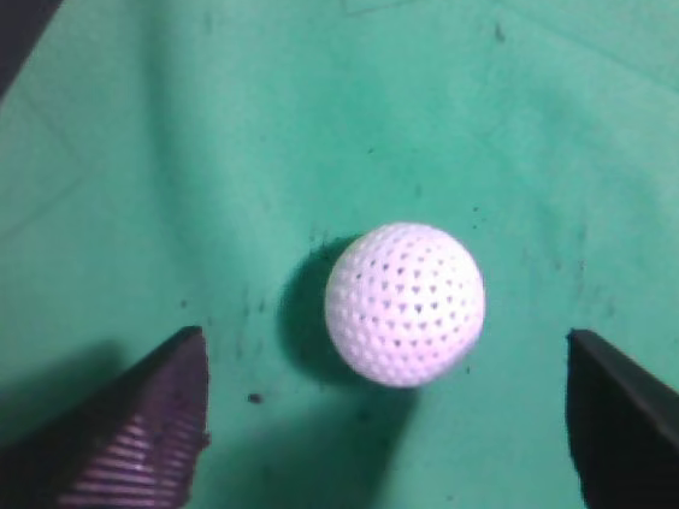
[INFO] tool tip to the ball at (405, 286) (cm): 2
